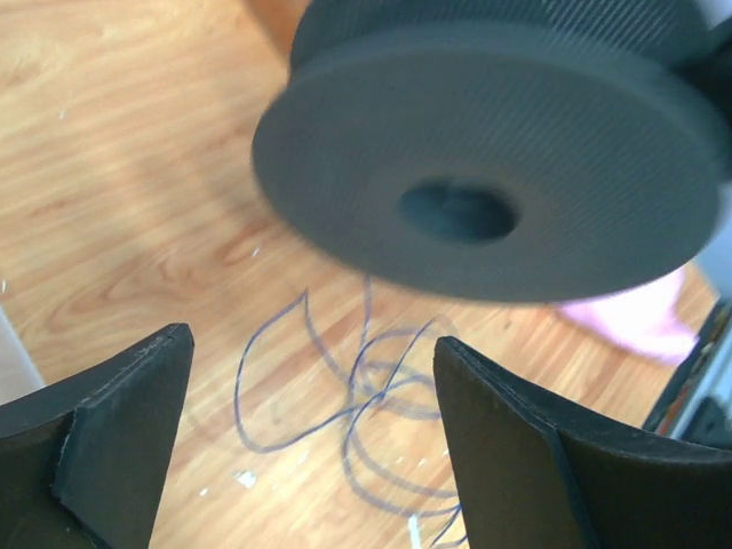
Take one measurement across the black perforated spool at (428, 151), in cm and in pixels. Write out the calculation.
Real span ≈ 17.5 cm
Endpoints: (259, 125), (718, 197)
Span in the image = sqrt((718 - 259)^2 + (197 - 125)^2) = 465 px
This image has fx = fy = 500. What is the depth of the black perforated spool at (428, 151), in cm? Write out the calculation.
Distance from the camera = focal length * real span / span in the image = 500 * 17.5 / 465 = 18.8 cm
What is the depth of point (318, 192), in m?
0.240
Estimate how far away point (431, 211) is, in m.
0.239
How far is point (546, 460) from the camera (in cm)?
7.7
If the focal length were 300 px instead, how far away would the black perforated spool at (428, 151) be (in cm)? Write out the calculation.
Distance from the camera = focal length * real span / span in the image = 300 * 17.5 / 465 = 11.3 cm
